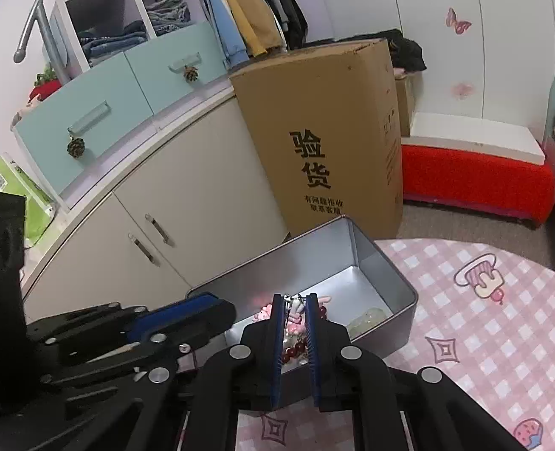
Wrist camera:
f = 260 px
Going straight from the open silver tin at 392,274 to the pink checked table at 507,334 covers 123 millimeters.
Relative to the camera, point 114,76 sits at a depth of 549 millimeters.
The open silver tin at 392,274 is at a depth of 158 millimeters.
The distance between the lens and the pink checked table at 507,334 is 136 millimeters.
